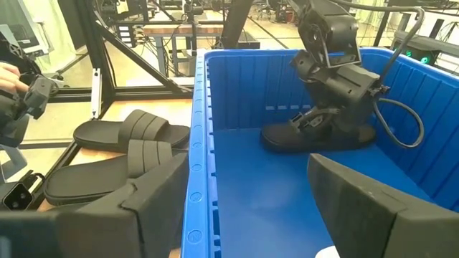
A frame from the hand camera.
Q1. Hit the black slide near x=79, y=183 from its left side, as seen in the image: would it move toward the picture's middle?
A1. yes

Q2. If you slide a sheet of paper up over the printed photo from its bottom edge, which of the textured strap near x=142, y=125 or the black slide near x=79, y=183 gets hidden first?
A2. the black slide

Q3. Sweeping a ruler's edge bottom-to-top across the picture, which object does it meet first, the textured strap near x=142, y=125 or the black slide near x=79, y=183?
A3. the black slide

